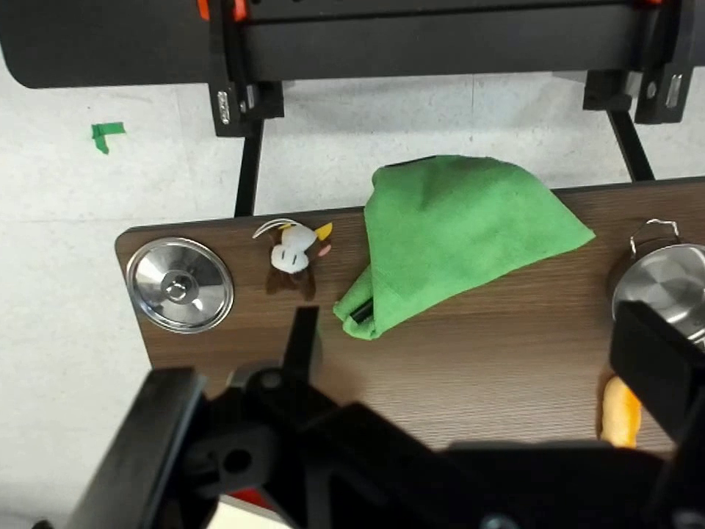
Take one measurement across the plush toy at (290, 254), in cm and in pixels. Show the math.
True size: about 6.0 cm
Edges: (287, 289), (294, 220)
Apparent size = sqrt((294 - 287)^2 + (289 - 220)^2) = 69 px
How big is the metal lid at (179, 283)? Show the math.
True size: about 9.8 cm
Edges: (140, 247), (219, 321)
Apparent size = sqrt((219 - 140)^2 + (321 - 247)^2) = 108 px
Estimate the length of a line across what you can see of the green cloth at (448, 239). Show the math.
True size: about 12.4 cm
Edges: (414, 161), (470, 288)
Apparent size = sqrt((470 - 414)^2 + (288 - 161)^2) = 139 px
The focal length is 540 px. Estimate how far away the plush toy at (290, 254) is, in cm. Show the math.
Distance from the camera = focal length * true size / apparent size = 540 * 6.0 / 69 = 47.0 cm
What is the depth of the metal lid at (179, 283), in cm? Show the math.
Distance from the camera = focal length * true size / apparent size = 540 * 9.8 / 108 = 49.0 cm
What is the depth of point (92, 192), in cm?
128.1
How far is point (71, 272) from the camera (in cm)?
136.6
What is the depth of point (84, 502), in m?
0.08
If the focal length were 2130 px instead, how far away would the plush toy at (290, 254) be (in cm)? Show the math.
Distance from the camera = focal length * true size / apparent size = 2130 * 6.0 / 69 = 185.2 cm
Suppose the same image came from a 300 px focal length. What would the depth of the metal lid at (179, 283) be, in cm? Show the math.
Distance from the camera = focal length * true size / apparent size = 300 * 9.8 / 108 = 27.2 cm
